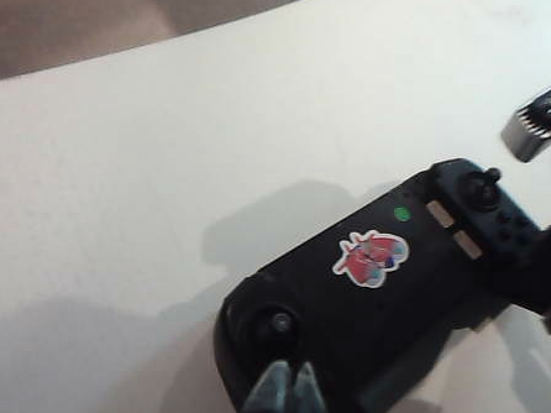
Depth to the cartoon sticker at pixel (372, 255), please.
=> about 33.1 cm
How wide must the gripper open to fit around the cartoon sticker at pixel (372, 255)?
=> about 3.6 cm
